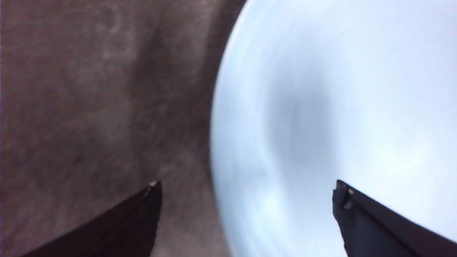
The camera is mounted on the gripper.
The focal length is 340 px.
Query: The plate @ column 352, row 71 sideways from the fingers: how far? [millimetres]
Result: right: 51mm
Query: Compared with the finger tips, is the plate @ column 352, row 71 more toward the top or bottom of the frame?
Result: top
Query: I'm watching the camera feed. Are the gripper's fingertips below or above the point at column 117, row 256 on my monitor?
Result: above
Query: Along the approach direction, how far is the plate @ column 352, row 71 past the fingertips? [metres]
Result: about 0.051m
